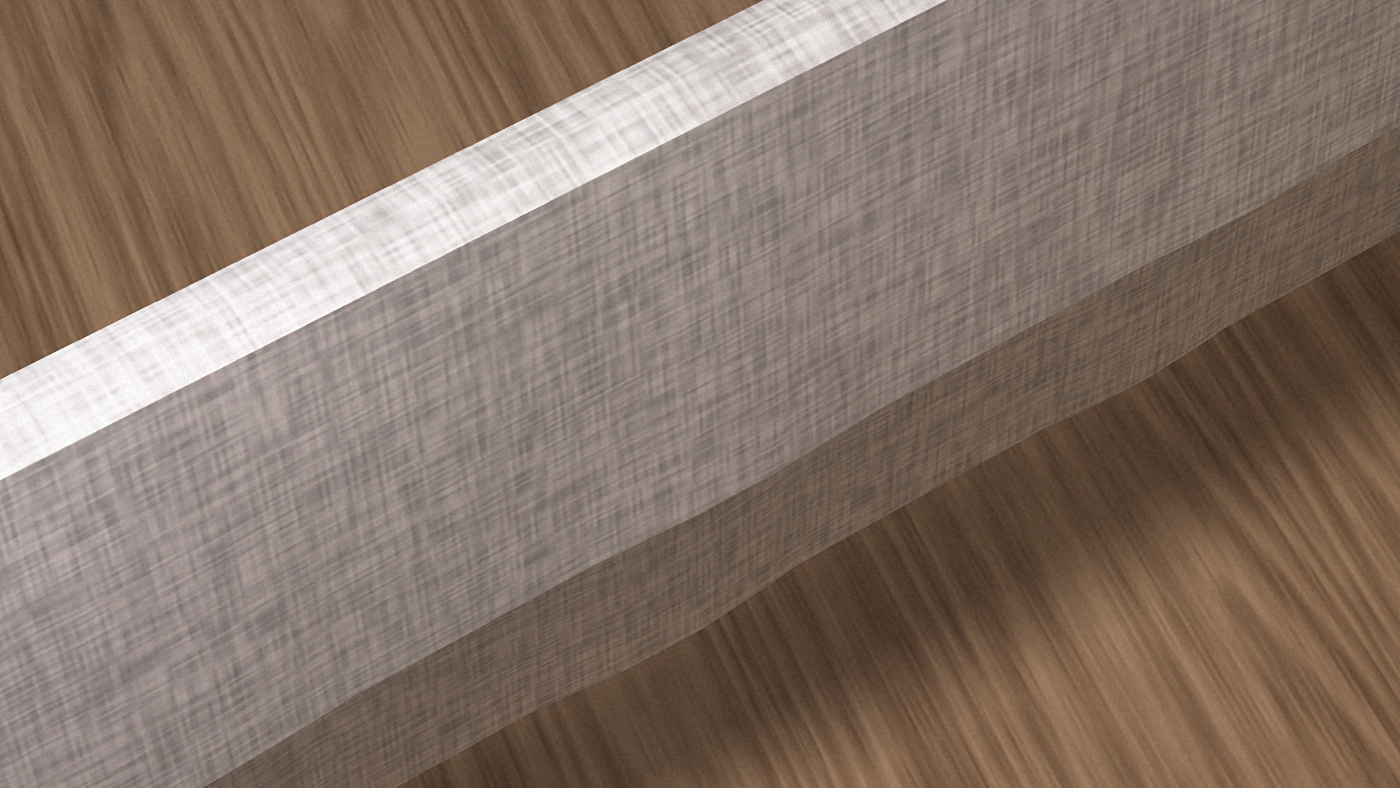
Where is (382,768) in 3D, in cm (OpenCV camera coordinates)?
(-6.3, 7.4, 71.2)

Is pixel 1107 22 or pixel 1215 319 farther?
pixel 1215 319

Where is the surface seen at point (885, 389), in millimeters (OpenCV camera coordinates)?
(35, -1, 671)

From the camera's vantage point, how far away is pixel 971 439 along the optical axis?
758 millimetres

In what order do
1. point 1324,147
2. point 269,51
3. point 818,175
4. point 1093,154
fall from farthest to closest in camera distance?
point 269,51 → point 1324,147 → point 1093,154 → point 818,175

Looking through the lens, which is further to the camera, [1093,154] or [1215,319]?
[1215,319]

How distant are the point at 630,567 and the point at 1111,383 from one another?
12.6 centimetres

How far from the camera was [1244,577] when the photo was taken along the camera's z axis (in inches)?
32.99

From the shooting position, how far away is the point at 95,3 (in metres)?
0.96

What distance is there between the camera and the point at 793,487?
0.73 meters

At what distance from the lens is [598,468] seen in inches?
24.97

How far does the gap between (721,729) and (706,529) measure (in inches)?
4.35

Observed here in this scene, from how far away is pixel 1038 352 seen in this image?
29.46 inches

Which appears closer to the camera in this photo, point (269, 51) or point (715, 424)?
point (715, 424)

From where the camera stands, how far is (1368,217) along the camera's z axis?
31.19 inches

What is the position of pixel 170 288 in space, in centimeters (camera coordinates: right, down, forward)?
(-13.2, -2.6, 89.8)

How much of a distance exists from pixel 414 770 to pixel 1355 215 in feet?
0.79

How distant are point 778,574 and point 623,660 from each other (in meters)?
0.04

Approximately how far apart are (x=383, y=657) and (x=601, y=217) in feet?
0.32

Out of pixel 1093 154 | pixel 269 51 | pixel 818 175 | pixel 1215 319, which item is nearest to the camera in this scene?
pixel 818 175

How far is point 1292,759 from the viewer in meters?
0.81

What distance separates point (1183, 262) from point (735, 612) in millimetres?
145

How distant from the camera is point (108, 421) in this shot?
1.808 feet
